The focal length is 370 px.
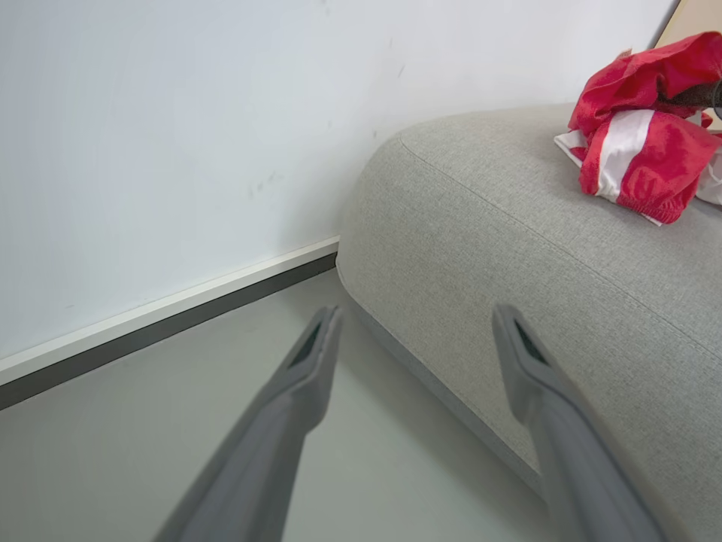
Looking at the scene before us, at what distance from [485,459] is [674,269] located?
346 millimetres

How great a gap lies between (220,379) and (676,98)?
0.626 meters

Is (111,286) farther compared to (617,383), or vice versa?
(111,286)

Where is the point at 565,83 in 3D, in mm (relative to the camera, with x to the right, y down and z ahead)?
(545, -504, 929)

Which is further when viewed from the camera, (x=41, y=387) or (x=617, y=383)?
(x=41, y=387)

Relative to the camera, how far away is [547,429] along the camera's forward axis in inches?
2.52

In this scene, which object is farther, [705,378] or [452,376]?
[452,376]

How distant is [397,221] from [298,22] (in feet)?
0.798

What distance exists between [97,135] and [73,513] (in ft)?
1.237

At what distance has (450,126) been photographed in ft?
1.442

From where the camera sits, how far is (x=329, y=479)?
44.3 centimetres

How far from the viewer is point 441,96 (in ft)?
2.129

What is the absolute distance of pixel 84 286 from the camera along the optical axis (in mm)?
441

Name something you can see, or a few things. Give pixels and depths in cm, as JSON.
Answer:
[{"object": "sofa", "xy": [602, 315], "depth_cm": 29.0}, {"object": "red garment", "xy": [641, 76], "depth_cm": 32.5}]

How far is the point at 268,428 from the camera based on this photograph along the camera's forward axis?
0.232 feet

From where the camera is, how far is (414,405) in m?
0.535

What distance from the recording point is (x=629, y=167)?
312 millimetres

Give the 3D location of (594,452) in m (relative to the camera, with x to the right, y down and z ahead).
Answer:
(0.040, 0.031, 0.056)
